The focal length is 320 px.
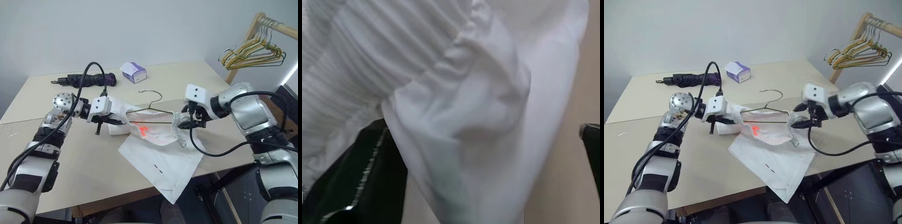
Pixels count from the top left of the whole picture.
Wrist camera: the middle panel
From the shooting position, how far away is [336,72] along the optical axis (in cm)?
7.6

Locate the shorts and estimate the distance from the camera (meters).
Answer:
[482, 127], 0.073 meters

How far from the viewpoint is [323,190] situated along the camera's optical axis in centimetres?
6.4

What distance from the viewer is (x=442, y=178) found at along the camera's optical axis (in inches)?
2.85

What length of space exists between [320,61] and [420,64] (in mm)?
25

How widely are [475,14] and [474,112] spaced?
22mm

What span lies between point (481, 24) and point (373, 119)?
3.5 cm

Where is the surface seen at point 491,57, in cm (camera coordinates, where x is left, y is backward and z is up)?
(-0.9, -7.2, 1.2)

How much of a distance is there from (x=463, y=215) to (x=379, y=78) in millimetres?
37

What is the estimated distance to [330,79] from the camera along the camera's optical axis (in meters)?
0.077

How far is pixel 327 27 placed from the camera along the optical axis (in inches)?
2.83

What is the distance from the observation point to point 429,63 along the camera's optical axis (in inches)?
2.81

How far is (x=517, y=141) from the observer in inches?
3.78

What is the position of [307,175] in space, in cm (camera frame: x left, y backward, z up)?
(4.3, -9.9, -1.9)

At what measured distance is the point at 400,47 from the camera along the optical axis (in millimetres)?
69
